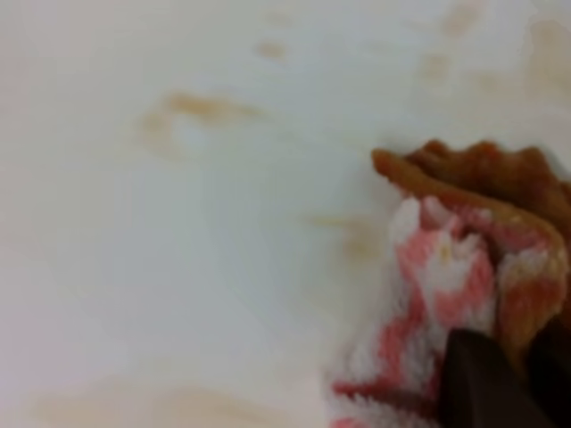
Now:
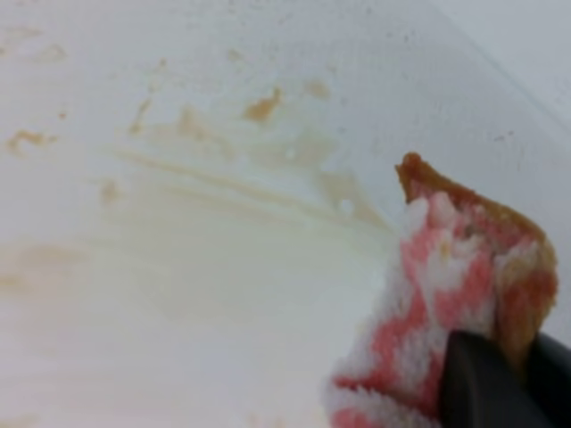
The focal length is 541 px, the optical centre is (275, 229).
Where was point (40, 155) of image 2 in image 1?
[217, 150]
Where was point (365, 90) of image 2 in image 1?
out of view
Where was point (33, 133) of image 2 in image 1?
[198, 91]
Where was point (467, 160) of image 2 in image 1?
out of view
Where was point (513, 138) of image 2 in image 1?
out of view
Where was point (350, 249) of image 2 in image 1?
out of view
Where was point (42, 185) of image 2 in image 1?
[225, 229]
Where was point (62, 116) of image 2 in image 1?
[259, 45]
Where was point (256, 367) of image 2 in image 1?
out of view
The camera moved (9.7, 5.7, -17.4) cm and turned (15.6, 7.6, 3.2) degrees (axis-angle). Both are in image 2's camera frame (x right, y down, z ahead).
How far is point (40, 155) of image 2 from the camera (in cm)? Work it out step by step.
In image 1: (217, 150)
Lens distortion: small
With the camera's turn undone = (217, 150) rotated by (-15.6, -7.6, -3.2) degrees = (142, 304)
Disparity in y = 304 - 155 = 149 px
Pixels from centre = 304 - 229 = 75 px
Depth = (focal length * move down - pixels from centre * move ahead) / disparity = (541 * 5.7 - 75 * (-17.4)) / 149 = (3083.7 - (-1305)) / 149 = 4388.7 / 149 = 29.5 cm
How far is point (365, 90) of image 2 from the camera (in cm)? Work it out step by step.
In image 1: out of view, so can't triangulate
Estimated depth: about 36.6 cm
